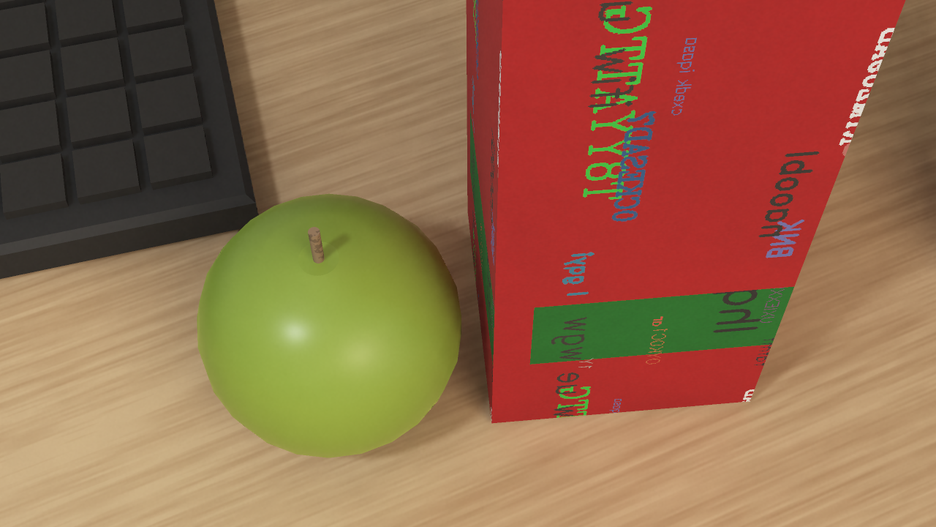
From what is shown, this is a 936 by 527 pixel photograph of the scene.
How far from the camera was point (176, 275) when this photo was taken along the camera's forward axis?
34.6 centimetres

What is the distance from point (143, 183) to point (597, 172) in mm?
153

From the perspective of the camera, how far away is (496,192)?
244mm

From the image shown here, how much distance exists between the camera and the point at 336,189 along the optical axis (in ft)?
1.18

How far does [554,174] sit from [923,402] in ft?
0.46

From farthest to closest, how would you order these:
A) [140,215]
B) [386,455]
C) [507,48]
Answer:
1. [140,215]
2. [386,455]
3. [507,48]

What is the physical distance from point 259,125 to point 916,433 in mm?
196

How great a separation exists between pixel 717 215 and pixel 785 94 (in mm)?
36

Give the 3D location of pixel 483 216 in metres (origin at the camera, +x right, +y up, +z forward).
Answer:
(0.003, 0.010, 0.287)

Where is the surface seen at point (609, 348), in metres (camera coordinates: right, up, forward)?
(0.032, -0.019, 0.294)

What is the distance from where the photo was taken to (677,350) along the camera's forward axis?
29.8 centimetres

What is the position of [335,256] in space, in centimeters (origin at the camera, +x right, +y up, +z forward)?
(-2.9, 0.2, 28.1)

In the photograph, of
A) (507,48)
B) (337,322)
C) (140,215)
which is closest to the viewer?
(507,48)

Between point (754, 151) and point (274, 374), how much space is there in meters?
0.11

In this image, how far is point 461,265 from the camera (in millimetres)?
347

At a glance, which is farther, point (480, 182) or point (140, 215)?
point (140, 215)

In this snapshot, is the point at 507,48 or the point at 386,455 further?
the point at 386,455

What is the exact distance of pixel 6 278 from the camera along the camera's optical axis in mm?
345

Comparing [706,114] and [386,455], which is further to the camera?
[386,455]

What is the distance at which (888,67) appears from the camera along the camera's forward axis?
0.39 meters

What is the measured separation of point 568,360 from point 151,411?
0.348ft

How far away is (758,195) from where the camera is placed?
24.9cm

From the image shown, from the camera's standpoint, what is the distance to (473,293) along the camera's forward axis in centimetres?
34.2
